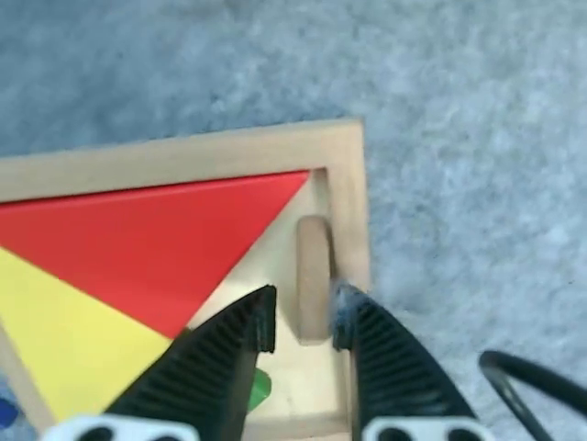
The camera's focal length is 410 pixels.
> Is point column 525, row 134 less than 0.23 metres out from the lens?
yes
> Pick the nearer of point column 105, row 228 and point column 433, row 325.
point column 105, row 228
> Measure how far point column 160, row 129 and point column 195, row 19 are from each other.
0.029 metres
> Please report the distance between the lens and point column 160, row 129.
0.109 metres
> What's the camera depth reading for point column 195, row 19?
0.097 metres
